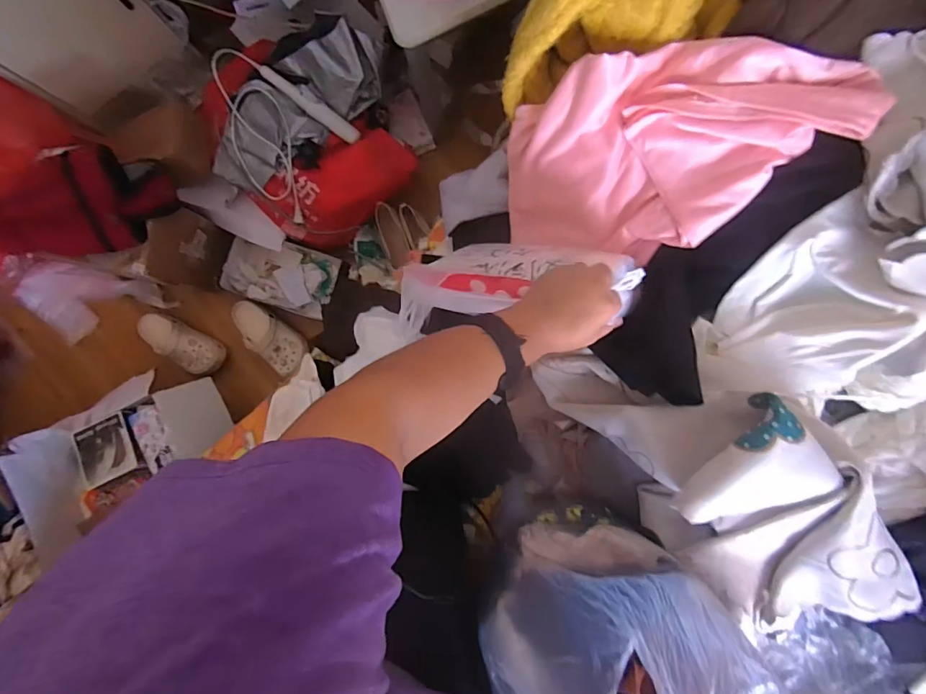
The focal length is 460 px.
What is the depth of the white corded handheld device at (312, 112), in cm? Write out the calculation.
Edges: (217, 50), (354, 143)
Real size ≈ 37.2 cm
Size in the image = √((354 − 217)² + (143 − 50)²) = 166 px
Distance from the camera = focal length × real size ÷ size in the image = 460 × 37.2 ÷ 166 = 103.1 cm
